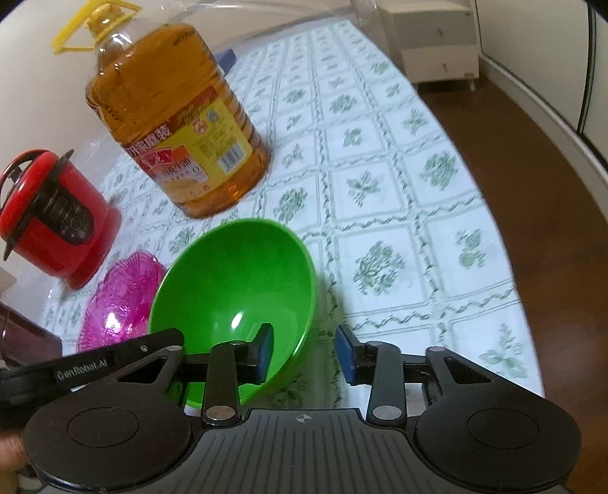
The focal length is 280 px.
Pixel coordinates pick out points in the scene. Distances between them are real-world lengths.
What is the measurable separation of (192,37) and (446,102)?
1.30m

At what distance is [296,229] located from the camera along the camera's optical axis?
301 mm

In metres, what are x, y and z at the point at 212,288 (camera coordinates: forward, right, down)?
(0.222, -0.073, 0.021)

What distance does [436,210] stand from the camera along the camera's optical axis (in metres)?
0.25

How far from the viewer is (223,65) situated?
0.81 m

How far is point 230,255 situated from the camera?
21.8cm

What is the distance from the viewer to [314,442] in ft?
0.16

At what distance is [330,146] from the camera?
35.6cm

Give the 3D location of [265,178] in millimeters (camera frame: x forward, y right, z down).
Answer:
(374, -51, -114)

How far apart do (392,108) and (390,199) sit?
0.18 metres

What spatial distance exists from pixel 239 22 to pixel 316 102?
3.847 ft

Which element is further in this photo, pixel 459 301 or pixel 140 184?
pixel 140 184

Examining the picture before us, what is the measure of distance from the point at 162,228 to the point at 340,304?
32.5 centimetres

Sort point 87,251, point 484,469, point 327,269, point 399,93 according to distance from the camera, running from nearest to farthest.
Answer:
point 484,469 → point 327,269 → point 399,93 → point 87,251

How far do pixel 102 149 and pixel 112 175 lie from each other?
59.9 centimetres

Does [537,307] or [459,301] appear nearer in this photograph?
[459,301]

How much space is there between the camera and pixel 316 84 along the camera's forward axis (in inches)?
18.93

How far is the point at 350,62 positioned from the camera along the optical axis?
49.5 cm

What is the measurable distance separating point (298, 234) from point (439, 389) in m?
0.24

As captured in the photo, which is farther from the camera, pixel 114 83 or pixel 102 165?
pixel 102 165

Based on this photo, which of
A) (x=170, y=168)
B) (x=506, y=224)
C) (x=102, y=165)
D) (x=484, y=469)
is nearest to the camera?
(x=484, y=469)

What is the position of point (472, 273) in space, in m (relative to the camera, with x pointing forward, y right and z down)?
(0.206, 0.141, 0.010)

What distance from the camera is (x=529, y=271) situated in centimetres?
62.0
